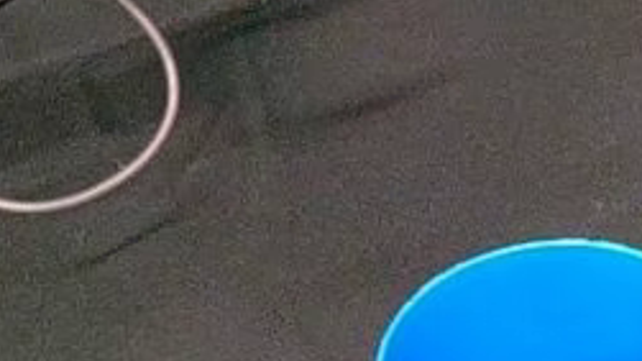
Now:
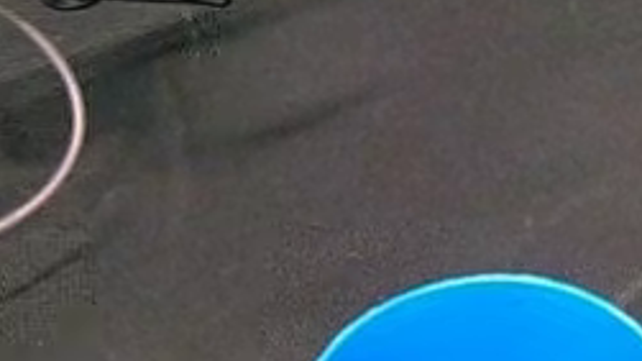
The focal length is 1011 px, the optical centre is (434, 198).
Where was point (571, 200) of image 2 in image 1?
[640, 184]
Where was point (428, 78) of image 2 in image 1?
[499, 63]
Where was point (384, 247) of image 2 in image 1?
[459, 222]
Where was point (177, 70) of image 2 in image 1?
[255, 48]
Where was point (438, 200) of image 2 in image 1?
[510, 180]
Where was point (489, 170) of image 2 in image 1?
[560, 153]
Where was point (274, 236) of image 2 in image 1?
[352, 209]
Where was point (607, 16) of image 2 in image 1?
out of view
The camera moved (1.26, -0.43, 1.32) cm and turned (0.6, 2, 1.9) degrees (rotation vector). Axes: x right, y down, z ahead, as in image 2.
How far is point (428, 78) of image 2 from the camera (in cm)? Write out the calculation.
Same point in image 1: (499, 63)
Lens distortion: small
Corrected for the turn = (499, 63) rotated by (-0.6, -2, -1.9) degrees = (459, 72)
Disparity in x = 459 − 428 = 31 px
Pixels from centre = 459 − 434 = 25 px
Depth = (focal length × move right − pixels from centre × move ahead) ÷ disparity = (1011 × 1.26 − 25 × 1.32) ÷ 31 = (1273.86 − 33) ÷ 31 = 1240.86 ÷ 31 = 40.0 cm
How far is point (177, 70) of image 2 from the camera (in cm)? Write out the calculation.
Same point in image 1: (255, 48)
Lens distortion: small
Corrected for the turn = (255, 48) rotated by (-0.6, -2, -1.9) degrees = (214, 64)
Disparity in x = 214 − 177 = 37 px
Pixels from centre = 214 − 434 = -220 px
Depth = (focal length × move right − pixels from centre × move ahead) ÷ disparity = (1011 × 1.26 − (-220) × 1.32) ÷ 37 = (1273.86 − (-290.4)) ÷ 37 = 1564.26 ÷ 37 = 42.3 cm
